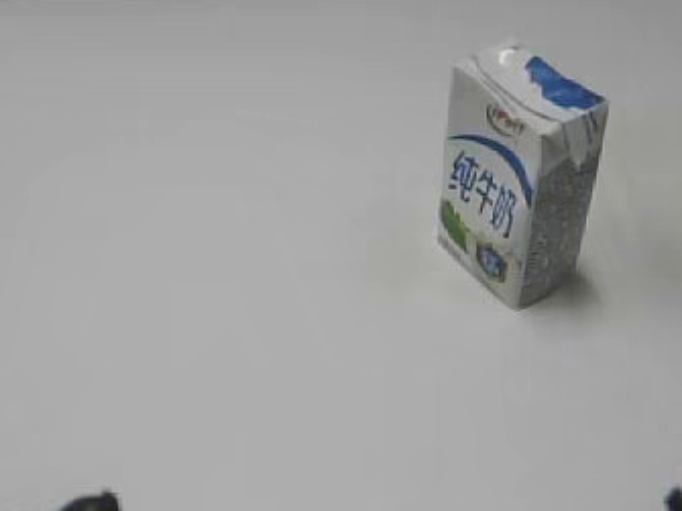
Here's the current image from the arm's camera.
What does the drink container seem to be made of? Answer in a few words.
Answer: Coated cardboard
What distance is pixel 196,467 from the camera at in centimetres?
Answer: 42.2
is pixel 412,188 nearer to camera compared to pixel 243,509
Return a boolean.
Answer: false
Depth estimate for the milk carton at 516,176, please. Report lengths in centimetres.
Answer: 44.5
Depth of pixel 630,96 from the viewer in centimetres?
Answer: 62.7
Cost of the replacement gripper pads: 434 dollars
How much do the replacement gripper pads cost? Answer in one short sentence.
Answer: The replacement gripper pads cost 434 dollars.
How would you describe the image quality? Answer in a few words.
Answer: Slightly soft and low resolution
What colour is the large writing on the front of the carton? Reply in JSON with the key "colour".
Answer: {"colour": "blue"}
